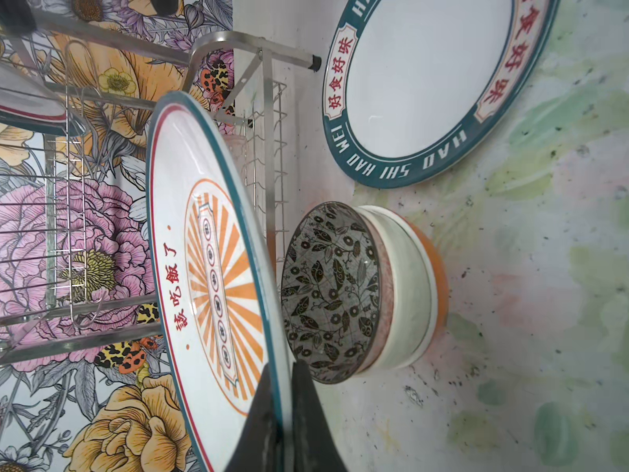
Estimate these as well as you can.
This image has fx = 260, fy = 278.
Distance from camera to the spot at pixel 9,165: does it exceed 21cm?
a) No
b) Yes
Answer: b
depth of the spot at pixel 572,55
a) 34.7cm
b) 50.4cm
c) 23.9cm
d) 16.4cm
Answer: d
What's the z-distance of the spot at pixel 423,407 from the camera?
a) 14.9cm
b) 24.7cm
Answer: b
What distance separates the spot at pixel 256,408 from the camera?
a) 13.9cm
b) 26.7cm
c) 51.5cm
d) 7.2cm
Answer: d
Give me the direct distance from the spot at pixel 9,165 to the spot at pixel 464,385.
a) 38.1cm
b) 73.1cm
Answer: b
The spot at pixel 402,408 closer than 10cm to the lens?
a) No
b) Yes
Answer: a
